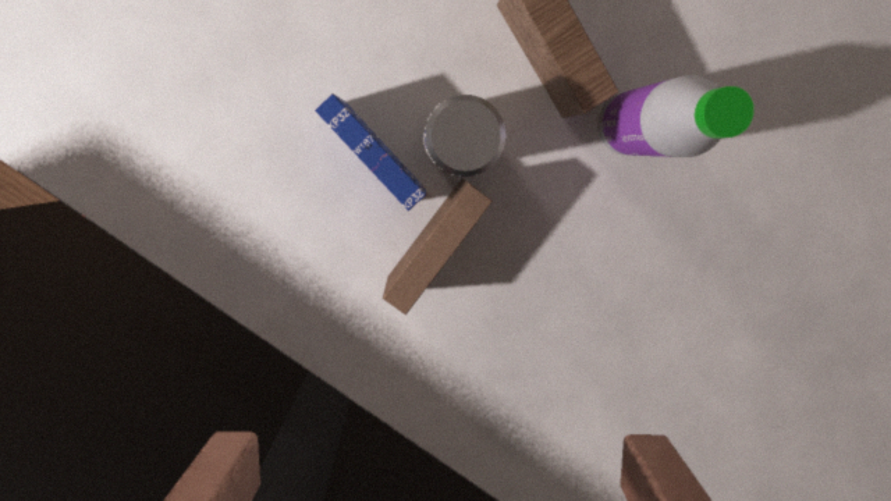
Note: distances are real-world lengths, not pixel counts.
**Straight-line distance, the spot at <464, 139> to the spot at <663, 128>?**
about 13.2 cm

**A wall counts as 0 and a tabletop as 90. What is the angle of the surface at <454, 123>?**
about 90 deg

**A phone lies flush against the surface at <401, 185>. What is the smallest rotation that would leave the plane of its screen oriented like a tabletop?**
about 0 deg

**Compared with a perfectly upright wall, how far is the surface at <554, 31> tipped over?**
about 90 deg

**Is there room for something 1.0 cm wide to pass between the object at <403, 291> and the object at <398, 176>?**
yes

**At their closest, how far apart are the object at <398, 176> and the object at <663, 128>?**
about 15.8 cm

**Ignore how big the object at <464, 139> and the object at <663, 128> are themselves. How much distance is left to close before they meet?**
about 9.9 cm

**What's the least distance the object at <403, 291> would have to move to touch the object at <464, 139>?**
about 0.8 cm

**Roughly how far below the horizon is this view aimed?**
about 80 deg

